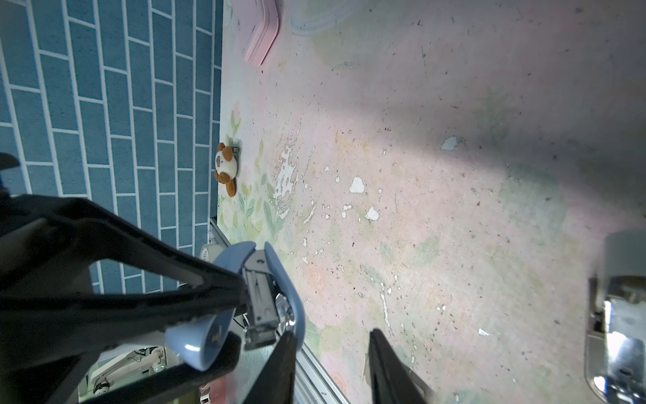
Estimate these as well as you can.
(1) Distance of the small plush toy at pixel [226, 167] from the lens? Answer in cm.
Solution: about 48.5 centimeters
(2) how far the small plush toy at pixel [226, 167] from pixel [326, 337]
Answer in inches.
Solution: about 14.6 inches
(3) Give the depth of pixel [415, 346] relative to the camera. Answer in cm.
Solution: about 21.5 centimeters
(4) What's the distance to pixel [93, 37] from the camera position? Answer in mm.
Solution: about 440 millimeters
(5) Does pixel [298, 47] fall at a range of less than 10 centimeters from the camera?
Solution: no
